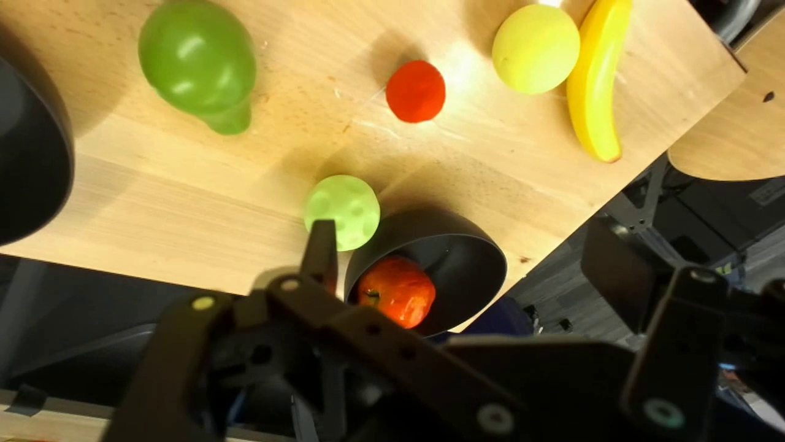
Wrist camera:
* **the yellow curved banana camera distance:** 14.1 inches
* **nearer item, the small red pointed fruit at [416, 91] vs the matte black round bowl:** the small red pointed fruit
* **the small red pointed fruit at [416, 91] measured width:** 1.7 inches
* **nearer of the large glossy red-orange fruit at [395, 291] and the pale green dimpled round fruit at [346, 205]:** the pale green dimpled round fruit
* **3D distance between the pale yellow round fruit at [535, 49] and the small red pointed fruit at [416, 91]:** 3.4 inches
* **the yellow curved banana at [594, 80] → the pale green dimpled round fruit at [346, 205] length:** 8.7 inches
